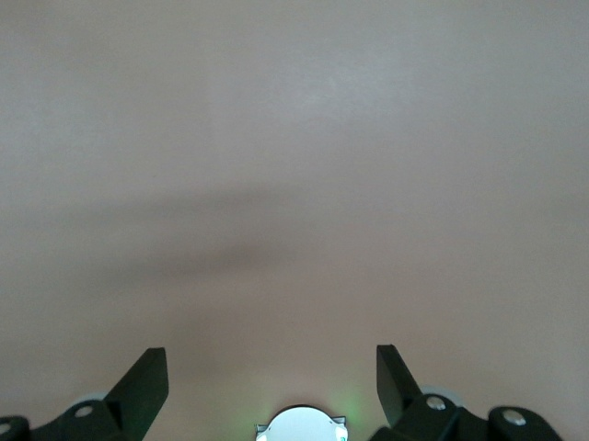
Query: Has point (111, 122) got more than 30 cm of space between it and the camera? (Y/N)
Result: Y
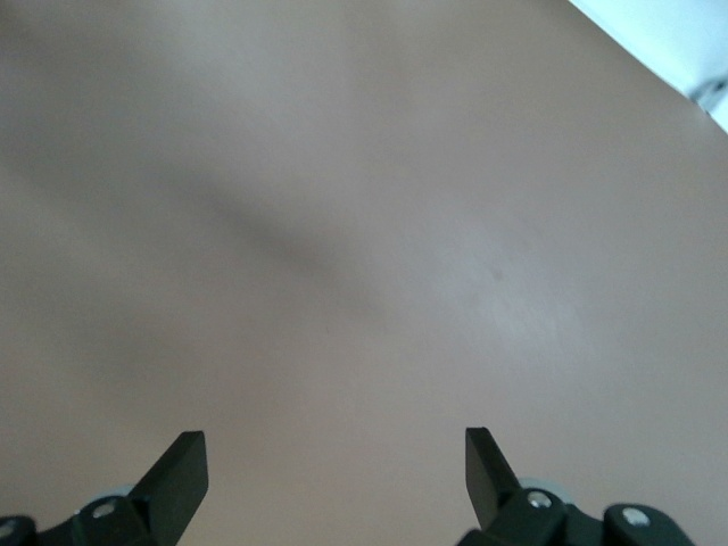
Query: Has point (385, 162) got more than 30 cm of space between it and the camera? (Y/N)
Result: Y
